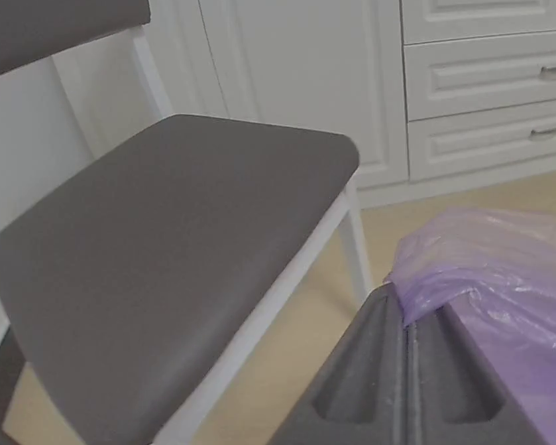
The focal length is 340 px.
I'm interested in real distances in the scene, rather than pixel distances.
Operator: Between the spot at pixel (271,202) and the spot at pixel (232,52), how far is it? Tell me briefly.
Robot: ~46.5 centimeters
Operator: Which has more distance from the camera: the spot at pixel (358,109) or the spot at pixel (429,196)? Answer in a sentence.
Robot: That would be the spot at pixel (429,196).
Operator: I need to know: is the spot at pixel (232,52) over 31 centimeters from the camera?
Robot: Yep
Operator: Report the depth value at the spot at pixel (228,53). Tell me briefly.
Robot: Around 66.7 centimeters.
